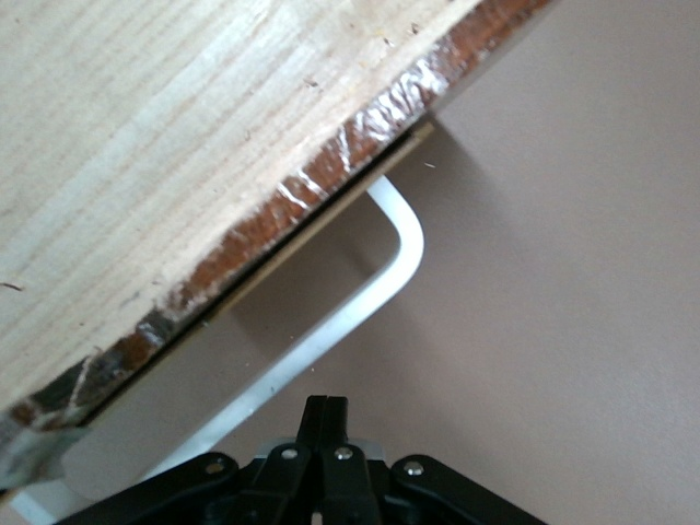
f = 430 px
Q1. i need the depth for the surface at (644, 32)
(A) 0.251 m (B) 0.483 m
A1. (A)

Q2. Measure the straight-line distance from the surface at (467, 139) to the surface at (222, 343).
(A) 0.106 m (B) 0.405 m (C) 0.054 m (D) 0.207 m
A2. (D)

Q3. How far is it from the surface at (644, 32) over to the surface at (571, 470)?
(A) 0.456 m (B) 0.276 m
A3. (B)

Q4. So is the surface at (222, 343) further from the camera than 0.59 m, would you say?
(A) Yes (B) No
A4. (B)

Q5. From the camera's viewpoint, is the surface at (527, 86) closer in than the surface at (81, 334)?
(A) Yes (B) No
A5. (B)

Q6. I want to know how far the surface at (501, 411) is from the camera.
(A) 0.137 m (B) 0.275 m (C) 0.068 m
A6. (B)

